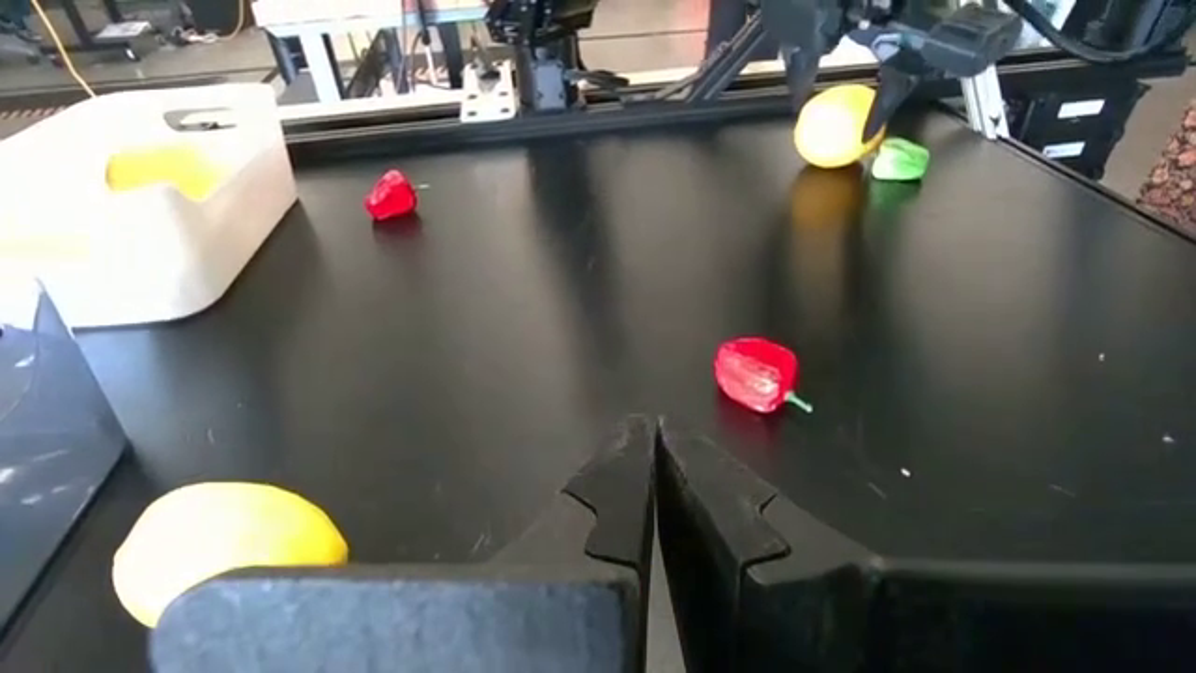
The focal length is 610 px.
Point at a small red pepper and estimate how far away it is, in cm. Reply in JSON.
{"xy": [754, 361], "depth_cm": 26.4}
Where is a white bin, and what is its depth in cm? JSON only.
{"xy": [139, 253], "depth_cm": 32.4}
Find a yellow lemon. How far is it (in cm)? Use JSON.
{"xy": [221, 526], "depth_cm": 18.3}
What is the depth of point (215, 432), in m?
0.28
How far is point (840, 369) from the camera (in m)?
0.29
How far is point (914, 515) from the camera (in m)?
0.22
